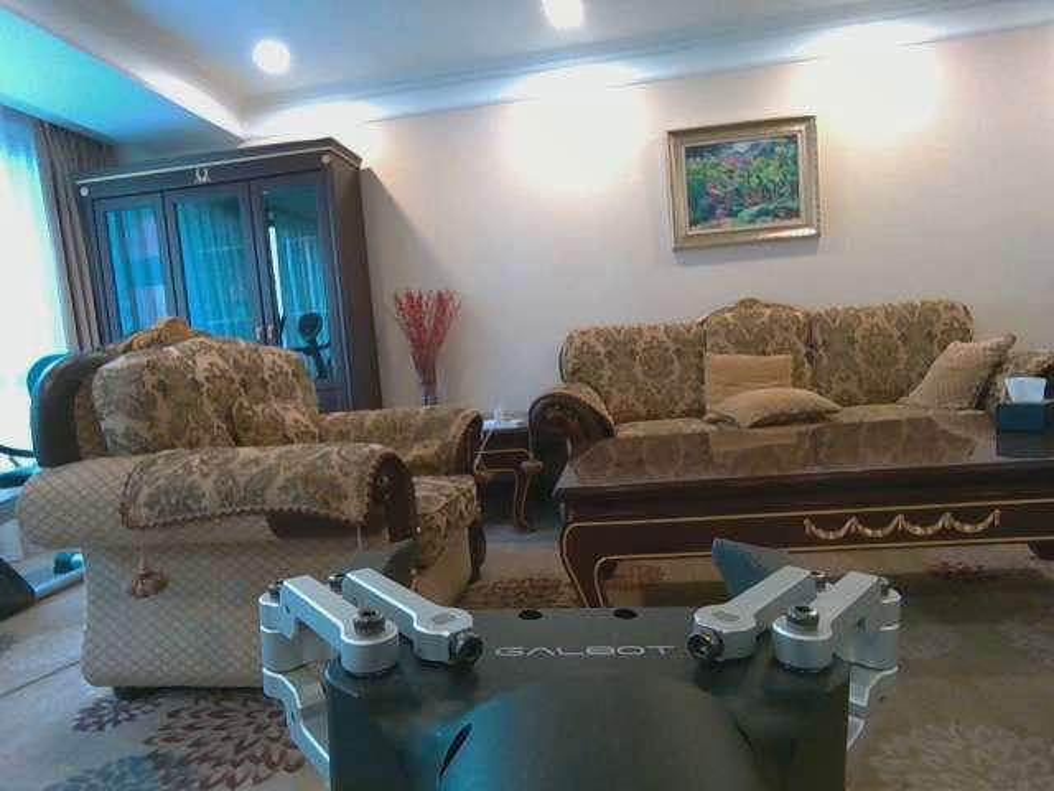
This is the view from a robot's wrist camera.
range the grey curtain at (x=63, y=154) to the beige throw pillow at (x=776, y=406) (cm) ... 418.7
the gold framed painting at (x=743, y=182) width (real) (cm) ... 80.9
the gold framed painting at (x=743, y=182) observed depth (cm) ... 365.5
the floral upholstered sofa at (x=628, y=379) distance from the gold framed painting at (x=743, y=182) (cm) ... 131.9
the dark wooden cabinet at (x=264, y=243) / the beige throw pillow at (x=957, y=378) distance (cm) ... 358.2
